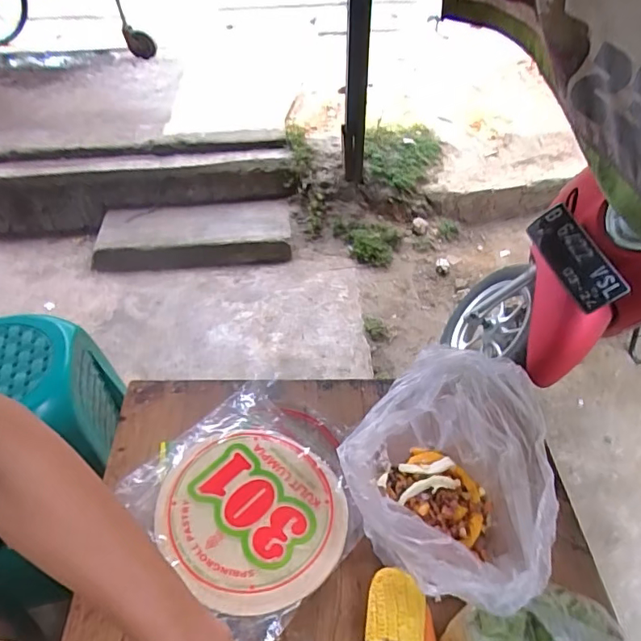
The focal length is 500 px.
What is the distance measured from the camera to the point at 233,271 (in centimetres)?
232.0

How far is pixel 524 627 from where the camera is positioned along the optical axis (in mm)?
464

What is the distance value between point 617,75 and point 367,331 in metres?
1.19

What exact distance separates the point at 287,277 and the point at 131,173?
3.363ft

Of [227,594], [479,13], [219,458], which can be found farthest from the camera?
[479,13]

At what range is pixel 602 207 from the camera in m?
1.43

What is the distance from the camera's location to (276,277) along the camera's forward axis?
2383 mm

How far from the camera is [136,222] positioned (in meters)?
2.57

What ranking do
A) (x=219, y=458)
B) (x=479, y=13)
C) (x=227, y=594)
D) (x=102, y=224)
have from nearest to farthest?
(x=227, y=594)
(x=219, y=458)
(x=479, y=13)
(x=102, y=224)

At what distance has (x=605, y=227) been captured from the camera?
1406 mm

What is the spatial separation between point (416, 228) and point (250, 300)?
3.625 ft

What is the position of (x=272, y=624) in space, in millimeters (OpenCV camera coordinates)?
(-50, 319, 522)

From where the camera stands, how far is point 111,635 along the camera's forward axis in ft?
1.73

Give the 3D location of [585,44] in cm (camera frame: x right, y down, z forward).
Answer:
(75.8, -78.8, 142.7)

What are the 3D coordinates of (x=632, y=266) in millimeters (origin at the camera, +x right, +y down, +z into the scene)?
(881, -152, 1409)

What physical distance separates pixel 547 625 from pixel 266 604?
0.28 meters

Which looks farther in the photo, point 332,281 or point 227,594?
point 332,281

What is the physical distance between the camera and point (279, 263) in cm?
242.2

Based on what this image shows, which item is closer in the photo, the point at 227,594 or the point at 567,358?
the point at 227,594

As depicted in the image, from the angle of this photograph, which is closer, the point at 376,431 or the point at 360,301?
the point at 376,431

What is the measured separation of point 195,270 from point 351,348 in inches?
35.05

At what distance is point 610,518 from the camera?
1658 mm

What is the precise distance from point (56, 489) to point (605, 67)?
5.344 feet
